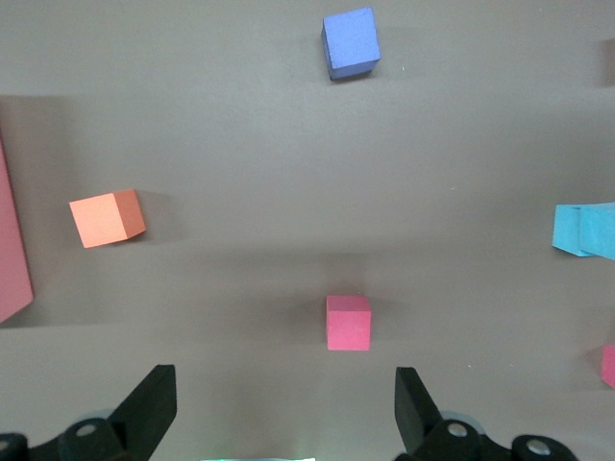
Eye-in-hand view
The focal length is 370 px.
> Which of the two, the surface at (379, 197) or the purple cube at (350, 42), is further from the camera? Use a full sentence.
When the surface at (379, 197) and the purple cube at (350, 42) are compared by camera distance, the farther is the surface at (379, 197).
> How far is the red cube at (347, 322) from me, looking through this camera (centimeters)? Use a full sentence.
Relative to the camera, the red cube at (347, 322) sits at a depth of 50.8 centimeters.
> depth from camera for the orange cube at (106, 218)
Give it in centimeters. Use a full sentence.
Seen from the camera, the orange cube at (106, 218) lies at a depth of 47.8 centimeters.
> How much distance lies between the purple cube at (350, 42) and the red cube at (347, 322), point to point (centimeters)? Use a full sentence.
The Euclidean distance from the purple cube at (350, 42) to the red cube at (347, 322) measures 35.3 centimeters.
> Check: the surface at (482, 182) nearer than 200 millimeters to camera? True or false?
False.
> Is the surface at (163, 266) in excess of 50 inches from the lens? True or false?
False.
